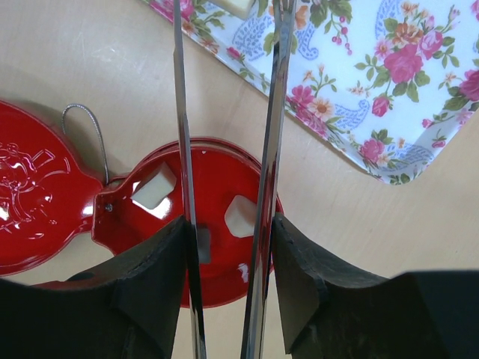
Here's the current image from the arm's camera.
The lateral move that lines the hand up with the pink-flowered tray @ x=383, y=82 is 4 inches to the right.
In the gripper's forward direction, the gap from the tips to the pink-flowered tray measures 4 inches.
